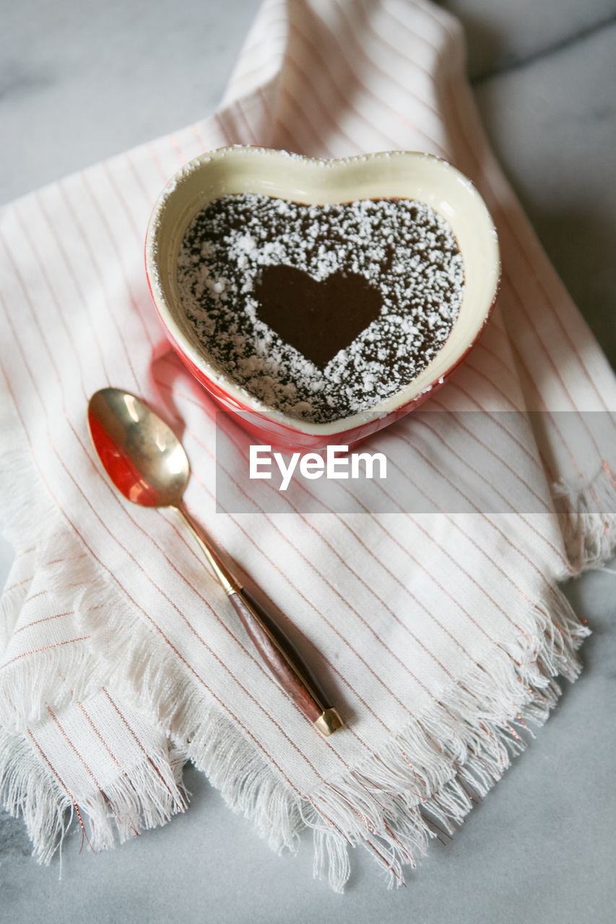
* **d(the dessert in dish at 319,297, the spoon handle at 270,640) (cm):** 10.3
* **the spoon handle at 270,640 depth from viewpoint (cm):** 27.0
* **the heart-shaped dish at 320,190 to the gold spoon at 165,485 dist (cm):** 10.2
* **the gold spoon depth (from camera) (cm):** 28.8
